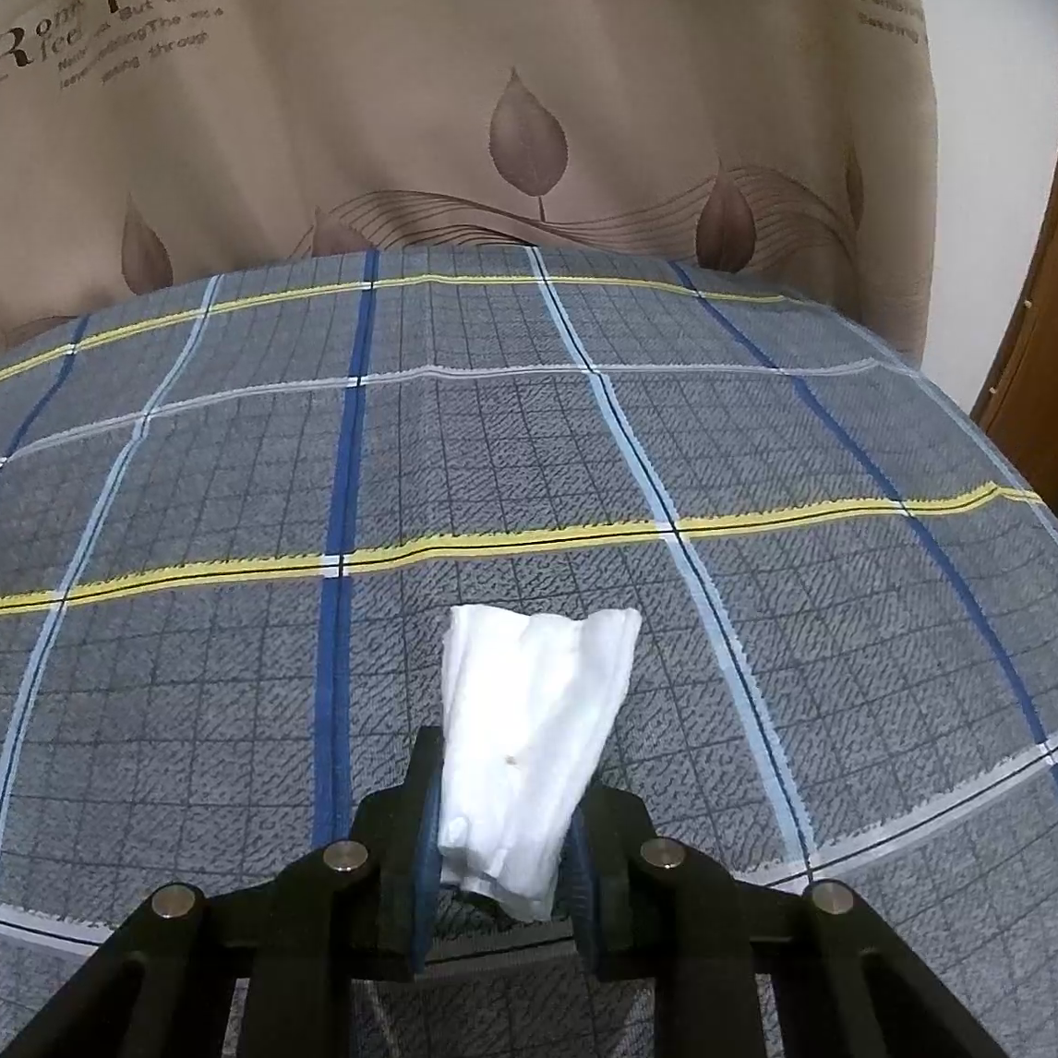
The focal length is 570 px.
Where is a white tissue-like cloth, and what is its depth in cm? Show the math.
Pixel: (532, 691)
Edges: (445, 738), (593, 768)
Size in pixels = sqrt((593 - 445)^2 + (768 - 738)^2) = 151 px
Physical size: about 2.9 cm
Depth = focal length * physical size / size in pixels = 570 * 2.9 / 151 = 10.9 cm
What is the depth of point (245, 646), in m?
0.145
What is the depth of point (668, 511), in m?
0.179
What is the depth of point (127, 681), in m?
0.135
